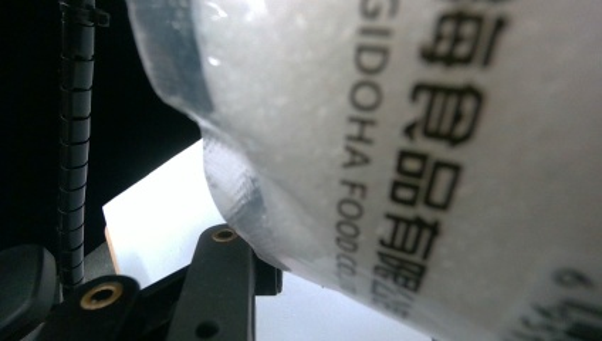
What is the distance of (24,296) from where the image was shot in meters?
0.198

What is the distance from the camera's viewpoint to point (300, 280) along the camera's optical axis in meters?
0.236

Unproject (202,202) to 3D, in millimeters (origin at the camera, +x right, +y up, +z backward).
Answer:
(-105, -35, -331)

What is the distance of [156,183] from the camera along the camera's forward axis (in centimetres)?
38.0

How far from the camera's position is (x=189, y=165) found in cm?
38.4

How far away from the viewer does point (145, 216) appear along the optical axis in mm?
345

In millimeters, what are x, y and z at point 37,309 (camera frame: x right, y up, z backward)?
(-169, -89, -197)

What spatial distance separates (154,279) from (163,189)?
117 millimetres

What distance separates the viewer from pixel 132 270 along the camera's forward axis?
299 mm

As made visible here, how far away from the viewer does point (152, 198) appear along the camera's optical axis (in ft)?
1.191

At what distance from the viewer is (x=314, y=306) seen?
0.220m

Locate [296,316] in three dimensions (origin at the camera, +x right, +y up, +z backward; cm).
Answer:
(-0.3, -10.4, -22.0)

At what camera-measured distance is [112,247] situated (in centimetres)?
33.0
